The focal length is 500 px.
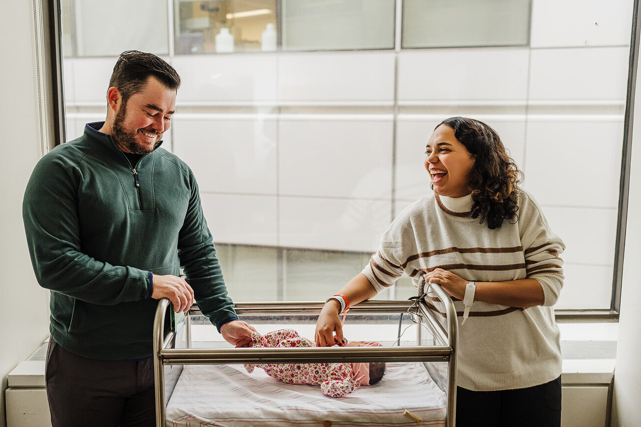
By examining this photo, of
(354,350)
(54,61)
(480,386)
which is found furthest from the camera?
(54,61)

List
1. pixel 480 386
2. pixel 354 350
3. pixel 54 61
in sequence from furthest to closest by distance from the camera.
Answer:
pixel 54 61 > pixel 480 386 > pixel 354 350

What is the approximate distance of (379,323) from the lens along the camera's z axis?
1.65m

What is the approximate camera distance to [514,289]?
141 centimetres

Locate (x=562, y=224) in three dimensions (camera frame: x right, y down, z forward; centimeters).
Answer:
(119, 5, 243)

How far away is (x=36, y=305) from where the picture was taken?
2.18 metres

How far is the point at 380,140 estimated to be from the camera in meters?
2.39

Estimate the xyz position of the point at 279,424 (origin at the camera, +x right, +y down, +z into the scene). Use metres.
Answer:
(-0.11, 0.55, 1.29)

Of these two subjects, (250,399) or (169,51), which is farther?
(169,51)

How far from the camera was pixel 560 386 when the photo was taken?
4.93 feet

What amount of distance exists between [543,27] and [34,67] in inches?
89.4

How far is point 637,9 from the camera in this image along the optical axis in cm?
223

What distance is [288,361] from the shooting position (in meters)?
1.23

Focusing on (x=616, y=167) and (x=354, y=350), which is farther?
(x=616, y=167)

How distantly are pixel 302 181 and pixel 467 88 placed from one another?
2.94ft

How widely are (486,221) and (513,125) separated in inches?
42.7

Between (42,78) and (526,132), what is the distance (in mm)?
2216

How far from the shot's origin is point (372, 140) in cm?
239

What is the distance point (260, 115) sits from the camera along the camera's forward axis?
94.0 inches

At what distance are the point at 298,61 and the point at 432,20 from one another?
0.65 meters

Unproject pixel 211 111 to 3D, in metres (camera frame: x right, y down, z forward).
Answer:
(-0.53, -0.50, 2.40)

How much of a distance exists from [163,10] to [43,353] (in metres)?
1.65

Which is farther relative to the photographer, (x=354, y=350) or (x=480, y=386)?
(x=480, y=386)
